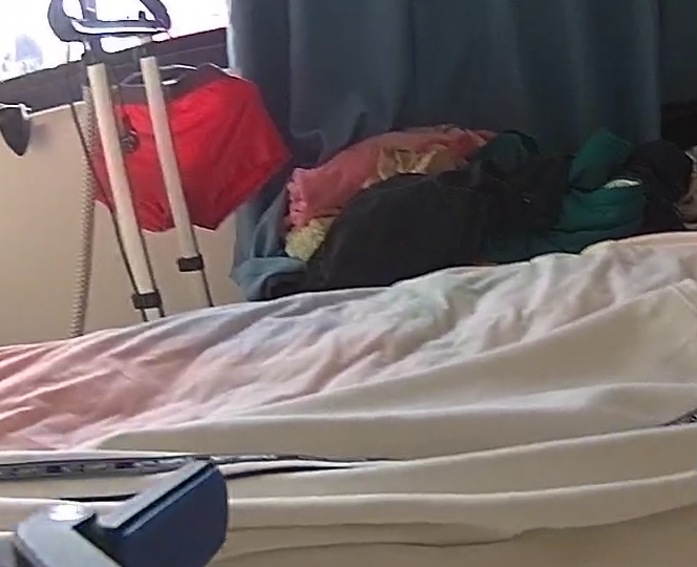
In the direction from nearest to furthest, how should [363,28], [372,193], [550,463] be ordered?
[550,463] < [372,193] < [363,28]

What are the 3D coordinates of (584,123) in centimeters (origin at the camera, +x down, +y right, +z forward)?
(-36.0, 51.8, 166.5)

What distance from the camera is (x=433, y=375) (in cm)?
56.2

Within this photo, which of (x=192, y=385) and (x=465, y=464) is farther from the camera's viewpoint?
(x=192, y=385)

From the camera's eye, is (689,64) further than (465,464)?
Yes

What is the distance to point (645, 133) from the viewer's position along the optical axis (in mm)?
1633

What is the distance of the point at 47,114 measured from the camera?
1.732 metres

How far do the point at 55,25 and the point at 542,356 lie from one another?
87.5cm

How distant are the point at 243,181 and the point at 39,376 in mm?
822

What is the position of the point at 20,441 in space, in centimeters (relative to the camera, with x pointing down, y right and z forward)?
(12.6, -27.3, 59.6)

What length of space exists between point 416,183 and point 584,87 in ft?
2.164

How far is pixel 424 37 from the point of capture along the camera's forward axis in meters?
1.625

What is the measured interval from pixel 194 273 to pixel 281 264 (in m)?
0.167

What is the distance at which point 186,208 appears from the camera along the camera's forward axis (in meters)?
1.419

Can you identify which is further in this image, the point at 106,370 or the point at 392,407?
the point at 106,370

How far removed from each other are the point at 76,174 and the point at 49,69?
0.293 meters

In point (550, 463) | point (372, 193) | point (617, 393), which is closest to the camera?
point (550, 463)

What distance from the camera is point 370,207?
1.228 m

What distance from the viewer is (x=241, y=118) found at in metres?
1.397

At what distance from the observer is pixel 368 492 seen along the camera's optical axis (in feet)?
1.363

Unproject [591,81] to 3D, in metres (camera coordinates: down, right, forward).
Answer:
(-0.453, 0.530, 1.642)

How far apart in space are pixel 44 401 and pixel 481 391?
0.373 meters

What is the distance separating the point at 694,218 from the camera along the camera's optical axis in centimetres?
125.7
